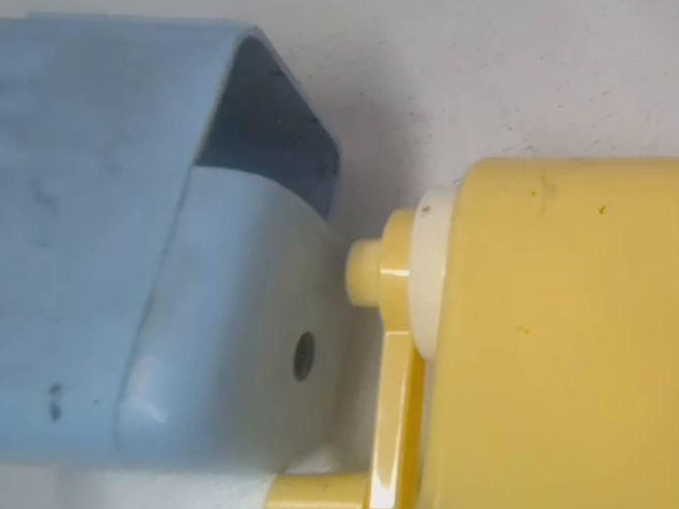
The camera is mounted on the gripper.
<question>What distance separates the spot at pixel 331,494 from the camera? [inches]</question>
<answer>Approx. 5.5 in</answer>
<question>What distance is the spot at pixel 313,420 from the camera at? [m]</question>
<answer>Approx. 0.153 m</answer>
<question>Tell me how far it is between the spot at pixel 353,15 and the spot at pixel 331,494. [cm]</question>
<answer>Approx. 12.7 cm</answer>
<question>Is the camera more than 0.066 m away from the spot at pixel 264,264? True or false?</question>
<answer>True</answer>
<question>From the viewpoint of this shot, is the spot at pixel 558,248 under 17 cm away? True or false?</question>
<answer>True</answer>
